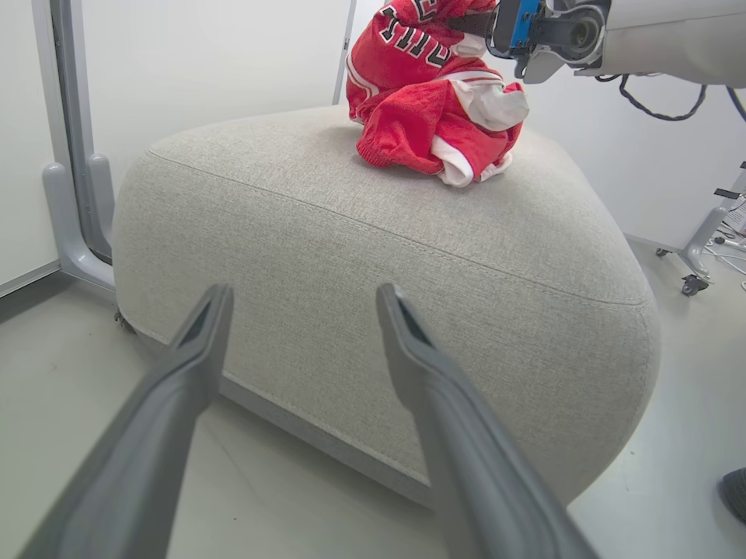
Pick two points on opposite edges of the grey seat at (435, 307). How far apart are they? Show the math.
Physical span ≈ 53.6 cm
Opposite edges: (113, 263), (658, 338)
Apparent span = √((658 − 113)² + (338 − 263)²) = 550 px
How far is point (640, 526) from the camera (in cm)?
46.8
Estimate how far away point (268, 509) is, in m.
0.433
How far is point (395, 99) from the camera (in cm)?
33.8
